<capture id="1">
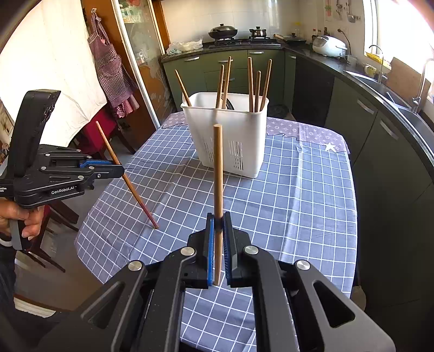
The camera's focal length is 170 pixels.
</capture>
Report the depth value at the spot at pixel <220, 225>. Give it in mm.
114
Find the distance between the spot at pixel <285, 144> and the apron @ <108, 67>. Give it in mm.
1283
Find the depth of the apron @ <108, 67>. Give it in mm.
834
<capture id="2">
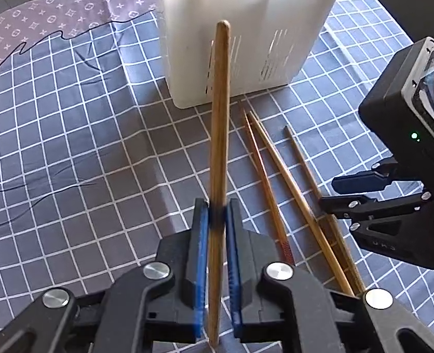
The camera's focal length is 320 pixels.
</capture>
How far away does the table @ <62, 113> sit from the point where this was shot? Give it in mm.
290
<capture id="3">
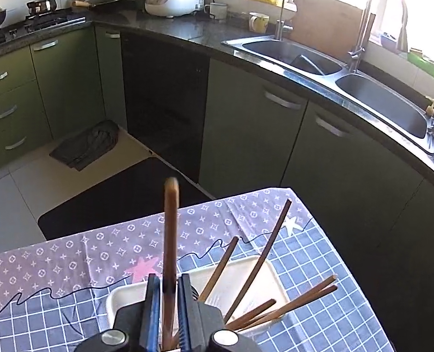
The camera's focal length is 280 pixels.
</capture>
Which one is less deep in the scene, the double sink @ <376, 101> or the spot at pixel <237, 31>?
double sink @ <376, 101>
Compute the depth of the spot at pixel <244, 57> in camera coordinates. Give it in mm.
890
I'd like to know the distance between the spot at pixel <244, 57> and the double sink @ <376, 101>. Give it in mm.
548
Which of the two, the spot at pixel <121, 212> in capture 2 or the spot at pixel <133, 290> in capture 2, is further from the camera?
spot at pixel <121, 212> in capture 2
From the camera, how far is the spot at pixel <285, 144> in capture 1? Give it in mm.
389
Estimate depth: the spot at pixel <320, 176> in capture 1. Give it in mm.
315
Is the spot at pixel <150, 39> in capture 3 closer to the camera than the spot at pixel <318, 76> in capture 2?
No
